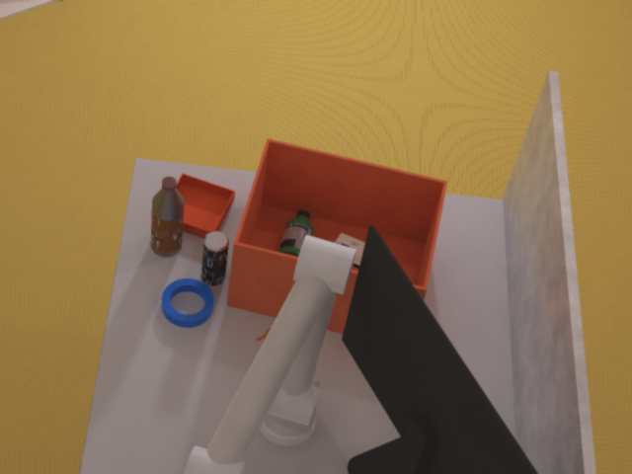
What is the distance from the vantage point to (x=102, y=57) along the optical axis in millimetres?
4099

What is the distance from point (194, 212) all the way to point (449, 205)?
0.599 metres

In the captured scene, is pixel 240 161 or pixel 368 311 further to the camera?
pixel 240 161

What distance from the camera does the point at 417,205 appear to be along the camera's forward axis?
9.371 feet

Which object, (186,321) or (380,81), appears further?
(380,81)

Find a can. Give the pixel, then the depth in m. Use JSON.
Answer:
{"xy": [214, 258], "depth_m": 2.728}

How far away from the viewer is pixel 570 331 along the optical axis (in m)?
2.344

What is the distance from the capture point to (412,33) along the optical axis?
434.0 cm

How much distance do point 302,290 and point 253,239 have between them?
559 mm

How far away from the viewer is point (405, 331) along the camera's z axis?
2318mm

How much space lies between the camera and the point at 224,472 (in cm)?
231.4

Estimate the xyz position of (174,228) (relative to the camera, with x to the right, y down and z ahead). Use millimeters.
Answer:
(-303, -18, 2770)

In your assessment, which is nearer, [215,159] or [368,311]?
[368,311]

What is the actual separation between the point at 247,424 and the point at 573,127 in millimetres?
2169

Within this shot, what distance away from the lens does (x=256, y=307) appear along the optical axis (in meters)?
2.767

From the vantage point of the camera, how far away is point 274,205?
2.958m

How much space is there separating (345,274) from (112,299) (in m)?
0.639

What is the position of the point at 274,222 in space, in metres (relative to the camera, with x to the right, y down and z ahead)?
(-0.095, -0.032, 2.936)

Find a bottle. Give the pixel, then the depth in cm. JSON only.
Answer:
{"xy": [167, 219], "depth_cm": 274.0}
